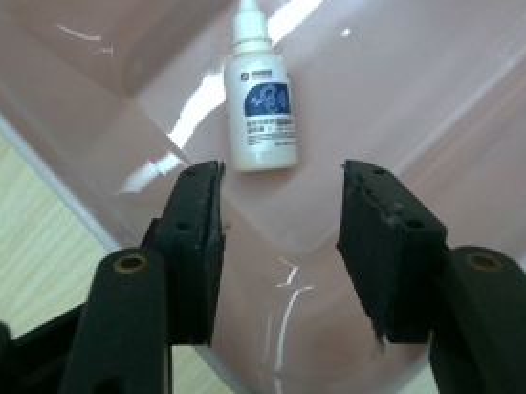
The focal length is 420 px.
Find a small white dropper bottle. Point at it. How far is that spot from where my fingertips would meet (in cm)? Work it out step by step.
Where the fingertips would meet: at (283, 192), depth: about 11.4 cm
Small white dropper bottle: at (255, 73), depth: about 18.4 cm
Forward = object depth - fingertip depth = 18.4 - 11.4 = 7.0 cm
Right of the fingertips: about -0.7 cm
Down from the fingertips: about -4.8 cm
Total distance = sqrt(forward^2 + right^2 + down^2) = sqrt(7.0^2 + (-0.7)^2 + (-4.8)^2) = 8.5 cm
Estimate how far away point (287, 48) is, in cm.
21.1
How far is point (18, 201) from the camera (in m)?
0.228
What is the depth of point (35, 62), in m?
0.133
